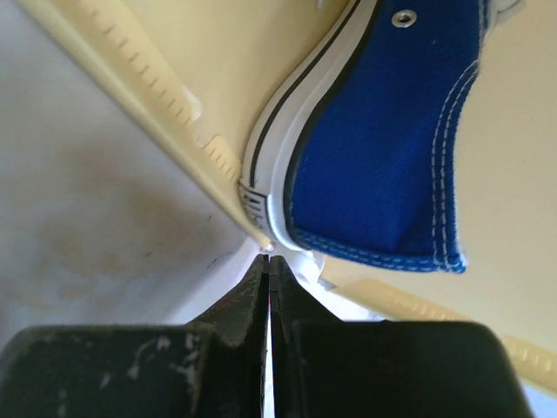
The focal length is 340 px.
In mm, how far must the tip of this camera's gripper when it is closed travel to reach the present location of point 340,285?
47

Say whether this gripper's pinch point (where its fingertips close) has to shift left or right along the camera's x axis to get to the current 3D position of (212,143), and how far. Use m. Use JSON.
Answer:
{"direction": "left", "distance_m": 0.019}

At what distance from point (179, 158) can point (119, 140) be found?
0.067ft

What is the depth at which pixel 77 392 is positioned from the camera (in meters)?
0.029

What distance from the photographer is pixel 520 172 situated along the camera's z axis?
0.171 meters

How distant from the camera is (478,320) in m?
0.147

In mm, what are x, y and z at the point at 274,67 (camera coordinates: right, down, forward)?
(-1, -56, 132)

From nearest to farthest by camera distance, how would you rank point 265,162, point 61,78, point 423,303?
point 61,78, point 265,162, point 423,303

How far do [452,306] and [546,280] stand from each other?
0.040 metres

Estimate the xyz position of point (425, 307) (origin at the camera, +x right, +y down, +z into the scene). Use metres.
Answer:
(0.068, 0.044, 0.156)

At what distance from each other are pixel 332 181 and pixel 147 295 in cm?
7.6

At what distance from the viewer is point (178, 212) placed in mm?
120

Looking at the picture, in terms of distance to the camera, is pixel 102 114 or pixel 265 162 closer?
pixel 102 114

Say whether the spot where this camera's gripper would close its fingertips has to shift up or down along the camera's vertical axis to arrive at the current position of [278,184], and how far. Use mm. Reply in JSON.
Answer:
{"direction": "up", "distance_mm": 30}

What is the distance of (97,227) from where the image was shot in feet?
0.314

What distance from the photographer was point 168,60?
0.093 meters

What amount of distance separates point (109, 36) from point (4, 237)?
0.172 feet

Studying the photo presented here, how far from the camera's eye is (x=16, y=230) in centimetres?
7.9

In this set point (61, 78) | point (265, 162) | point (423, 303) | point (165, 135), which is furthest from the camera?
point (423, 303)

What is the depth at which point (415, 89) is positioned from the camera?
112 mm

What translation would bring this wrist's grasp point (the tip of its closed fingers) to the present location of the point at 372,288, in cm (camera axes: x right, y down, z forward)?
(5.0, 1.8, 1.9)

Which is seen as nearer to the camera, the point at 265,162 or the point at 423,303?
the point at 265,162

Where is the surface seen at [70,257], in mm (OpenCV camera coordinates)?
(-57, 12, 92)

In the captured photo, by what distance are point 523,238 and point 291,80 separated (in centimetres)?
12.8

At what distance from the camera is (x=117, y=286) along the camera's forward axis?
0.108 m

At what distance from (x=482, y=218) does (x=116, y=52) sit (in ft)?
0.556
